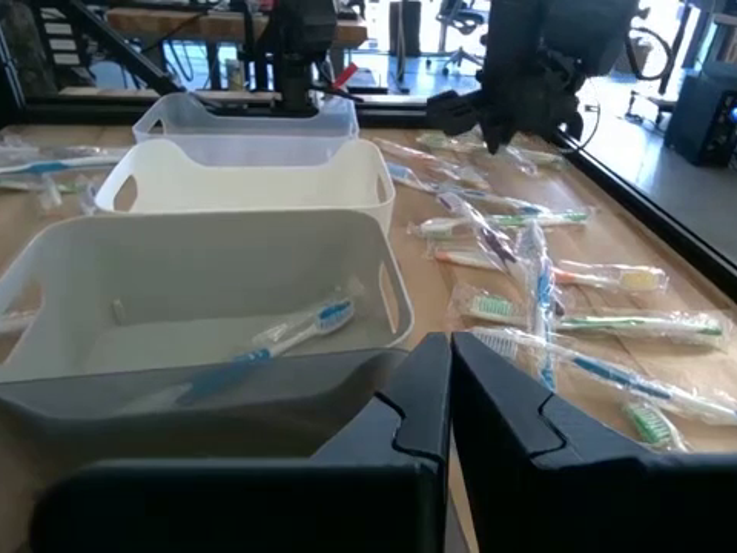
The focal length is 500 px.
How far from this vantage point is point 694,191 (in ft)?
9.159

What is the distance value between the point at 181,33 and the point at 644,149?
3.102m

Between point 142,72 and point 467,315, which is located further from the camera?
point 142,72

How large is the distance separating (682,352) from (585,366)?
0.092 metres

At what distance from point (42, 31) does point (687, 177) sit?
10.845 ft

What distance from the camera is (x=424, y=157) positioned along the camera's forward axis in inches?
24.53

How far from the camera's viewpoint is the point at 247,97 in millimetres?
757

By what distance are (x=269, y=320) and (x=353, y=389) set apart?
0.149 m

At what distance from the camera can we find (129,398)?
0.707 feet

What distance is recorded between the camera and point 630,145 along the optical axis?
11.403 feet

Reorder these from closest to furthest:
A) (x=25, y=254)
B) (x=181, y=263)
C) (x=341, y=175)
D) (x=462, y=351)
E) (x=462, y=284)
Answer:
(x=462, y=351), (x=25, y=254), (x=181, y=263), (x=462, y=284), (x=341, y=175)

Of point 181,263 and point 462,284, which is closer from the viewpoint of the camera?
point 181,263

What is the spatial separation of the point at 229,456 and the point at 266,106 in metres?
0.611

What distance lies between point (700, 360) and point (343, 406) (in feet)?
0.874

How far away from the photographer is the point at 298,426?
230 mm

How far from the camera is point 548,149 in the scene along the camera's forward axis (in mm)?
693

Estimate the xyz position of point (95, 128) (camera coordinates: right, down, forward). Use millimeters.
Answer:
(-353, -193, 680)

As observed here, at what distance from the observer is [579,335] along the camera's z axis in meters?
0.351

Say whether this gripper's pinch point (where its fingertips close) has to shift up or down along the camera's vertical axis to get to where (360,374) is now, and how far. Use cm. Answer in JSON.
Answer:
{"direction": "down", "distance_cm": 2.5}

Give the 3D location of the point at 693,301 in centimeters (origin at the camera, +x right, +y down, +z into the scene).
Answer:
(26.7, 2.1, 38.9)

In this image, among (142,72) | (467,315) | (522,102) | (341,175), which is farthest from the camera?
(142,72)

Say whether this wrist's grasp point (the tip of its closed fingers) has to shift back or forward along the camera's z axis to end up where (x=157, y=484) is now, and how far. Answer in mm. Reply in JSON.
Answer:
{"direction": "back", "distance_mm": 72}

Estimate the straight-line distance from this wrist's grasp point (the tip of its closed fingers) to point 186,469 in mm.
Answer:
78

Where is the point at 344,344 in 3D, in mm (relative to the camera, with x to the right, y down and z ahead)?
(-15, 45, 334)

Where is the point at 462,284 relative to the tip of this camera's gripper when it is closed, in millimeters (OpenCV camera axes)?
(57, -11, 292)

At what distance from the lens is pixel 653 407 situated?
0.936ft
